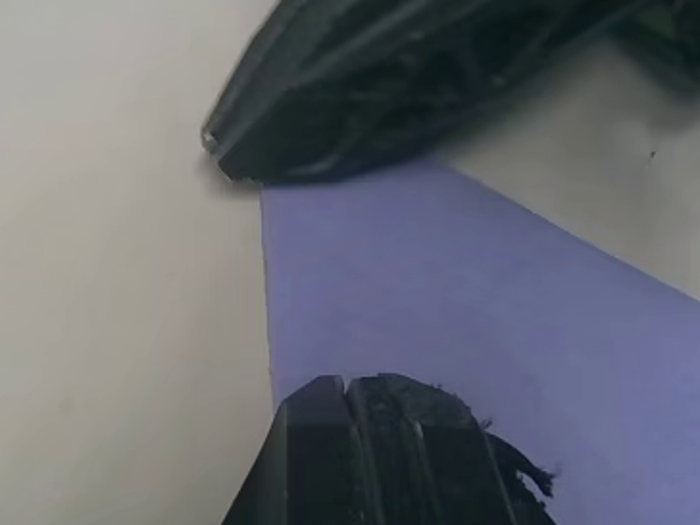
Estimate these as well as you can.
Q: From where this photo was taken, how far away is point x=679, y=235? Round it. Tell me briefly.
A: 4 in.
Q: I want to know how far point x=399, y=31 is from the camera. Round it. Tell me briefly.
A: 4 in.
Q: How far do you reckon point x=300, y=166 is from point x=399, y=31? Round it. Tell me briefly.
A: They're about 1 in apart.
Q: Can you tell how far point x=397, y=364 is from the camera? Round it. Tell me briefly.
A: Approximately 4 in.
